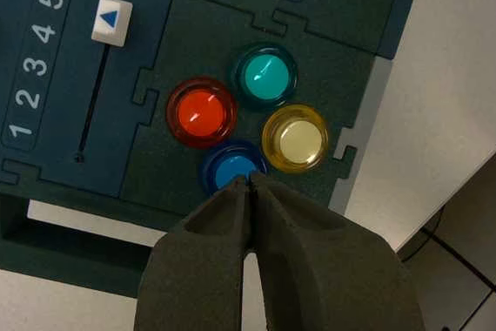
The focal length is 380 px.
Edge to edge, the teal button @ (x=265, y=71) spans 0.8 inches.
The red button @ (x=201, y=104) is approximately 1.2 inches in width.
